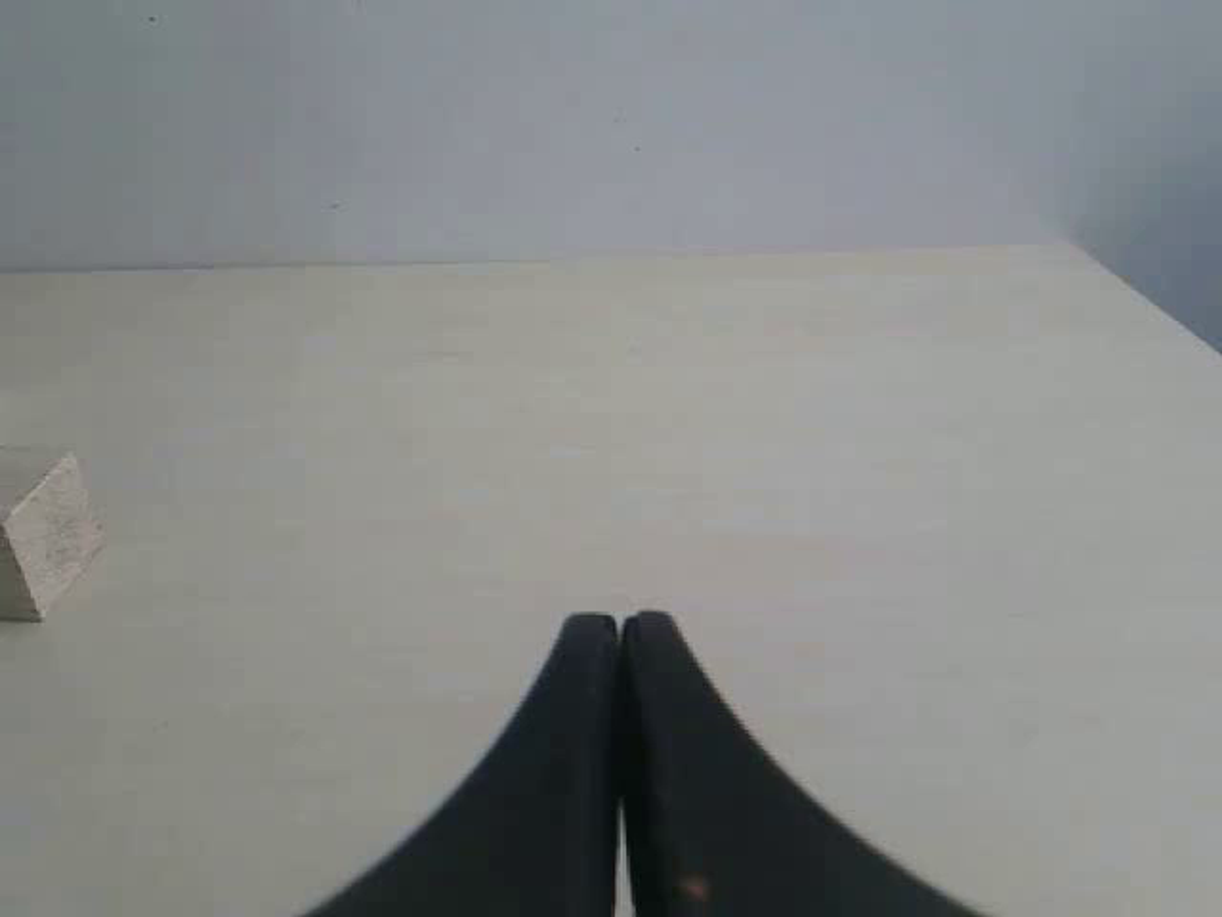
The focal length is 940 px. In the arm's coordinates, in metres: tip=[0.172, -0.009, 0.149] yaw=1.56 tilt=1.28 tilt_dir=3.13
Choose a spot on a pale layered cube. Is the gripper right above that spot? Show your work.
Pale layered cube: pixel (41, 532)
Spot straight below the gripper: below the image
Gap right in the image ≈ -0.221 m
Gap up in the image ≈ 0.200 m
Image right, in the arm's axes = (cos(yaw), sin(yaw)) = (cos(1.56), sin(1.56)) = (0.011, 1.000)
Image up, in the arm's axes = (-sin(yaw), cos(yaw)) = (-1.000, 0.011)
Move = gap right × image right + gap up × image up = -0.221 × (0.011, 1.000) + 0.200 × (-1.000, 0.011) = (-0.202, -0.219) m
Goal = tip + move = (0.172, -0.009) + (-0.202, -0.219) = (-0.030, -0.228) m
Length of the move = √((-0.202)² + (-0.219)²) = 0.298 m
Lined up (within 0.02 m)? 0.298 ≥ 0.02, so no
